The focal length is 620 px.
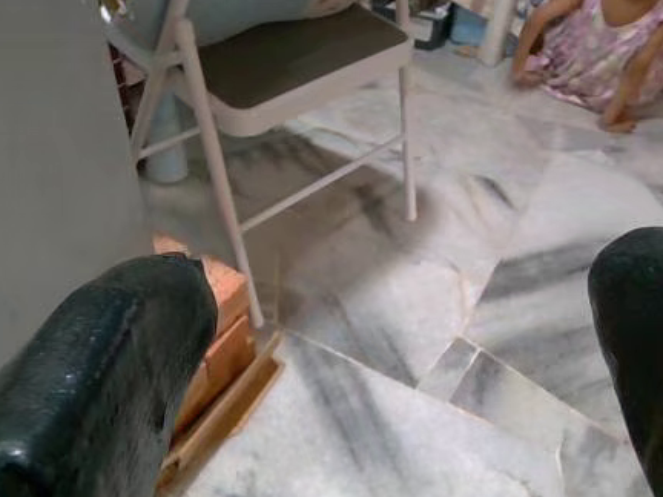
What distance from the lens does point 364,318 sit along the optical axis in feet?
3.488

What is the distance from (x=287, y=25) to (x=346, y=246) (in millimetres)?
426

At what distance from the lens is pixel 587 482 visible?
0.878 m

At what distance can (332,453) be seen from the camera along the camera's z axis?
2.936ft

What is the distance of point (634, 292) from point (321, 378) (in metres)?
0.916

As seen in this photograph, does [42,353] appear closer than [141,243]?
Yes

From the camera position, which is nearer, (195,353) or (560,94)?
(195,353)

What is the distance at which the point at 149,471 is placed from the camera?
0.272 ft

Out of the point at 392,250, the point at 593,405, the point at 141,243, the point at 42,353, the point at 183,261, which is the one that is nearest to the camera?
the point at 42,353

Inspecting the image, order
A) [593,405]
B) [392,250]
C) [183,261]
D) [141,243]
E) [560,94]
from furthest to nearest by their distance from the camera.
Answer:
[560,94], [392,250], [593,405], [141,243], [183,261]

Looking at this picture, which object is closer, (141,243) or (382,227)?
(141,243)

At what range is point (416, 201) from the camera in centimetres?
128.0

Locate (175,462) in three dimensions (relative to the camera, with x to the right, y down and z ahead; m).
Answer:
(-0.206, 0.284, 0.836)

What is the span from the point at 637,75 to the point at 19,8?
1.398 meters

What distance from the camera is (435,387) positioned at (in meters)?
0.975

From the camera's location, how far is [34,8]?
496 millimetres

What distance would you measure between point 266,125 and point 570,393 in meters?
0.628

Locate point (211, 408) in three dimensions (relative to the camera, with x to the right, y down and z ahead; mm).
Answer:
(-168, 224, 880)

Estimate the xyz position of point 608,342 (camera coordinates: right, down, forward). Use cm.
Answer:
(4.3, 1.5, 9.5)

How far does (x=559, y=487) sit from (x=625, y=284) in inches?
35.21

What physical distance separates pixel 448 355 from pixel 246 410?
0.337m

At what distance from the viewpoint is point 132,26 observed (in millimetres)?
731

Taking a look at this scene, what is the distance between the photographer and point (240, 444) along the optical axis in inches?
35.41
